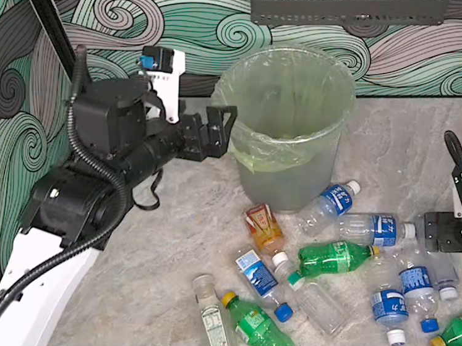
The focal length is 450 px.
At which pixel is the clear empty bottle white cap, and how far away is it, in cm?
(319, 311), 86.5 cm
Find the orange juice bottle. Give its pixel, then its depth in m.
(259, 219), 0.934 m
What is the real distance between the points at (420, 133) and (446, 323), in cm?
48.5
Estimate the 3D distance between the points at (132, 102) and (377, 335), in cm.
64.7
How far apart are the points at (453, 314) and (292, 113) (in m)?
0.538
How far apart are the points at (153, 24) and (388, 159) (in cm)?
67.0
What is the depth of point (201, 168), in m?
1.071
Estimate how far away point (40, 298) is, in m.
0.399
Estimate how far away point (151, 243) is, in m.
0.962
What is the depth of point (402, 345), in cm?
80.5
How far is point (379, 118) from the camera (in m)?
1.194
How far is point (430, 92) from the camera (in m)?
1.267
